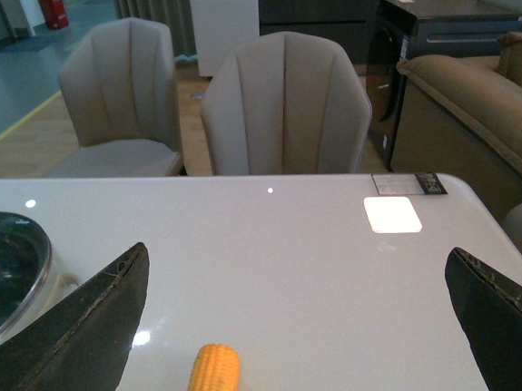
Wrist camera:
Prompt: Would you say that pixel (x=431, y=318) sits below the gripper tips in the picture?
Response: Yes.

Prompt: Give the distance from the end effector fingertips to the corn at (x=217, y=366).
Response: Approximately 327 mm.

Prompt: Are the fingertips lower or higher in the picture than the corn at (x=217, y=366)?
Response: Higher.

